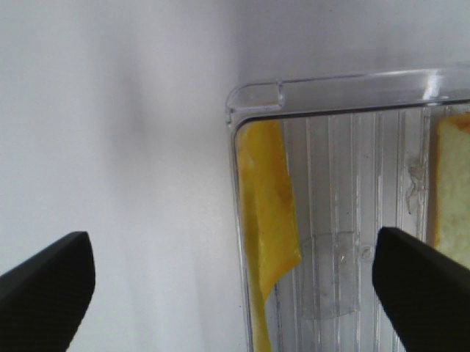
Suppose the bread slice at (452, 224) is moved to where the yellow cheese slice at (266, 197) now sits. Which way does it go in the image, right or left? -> Left
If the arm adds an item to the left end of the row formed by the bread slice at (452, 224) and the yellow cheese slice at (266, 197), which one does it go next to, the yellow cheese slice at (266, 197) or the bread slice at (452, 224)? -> The yellow cheese slice
